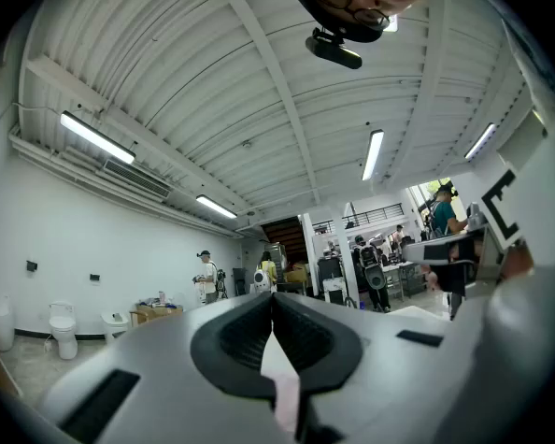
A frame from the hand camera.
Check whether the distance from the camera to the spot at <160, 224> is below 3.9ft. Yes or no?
no
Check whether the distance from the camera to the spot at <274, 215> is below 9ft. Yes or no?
no
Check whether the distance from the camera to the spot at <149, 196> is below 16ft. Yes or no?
yes
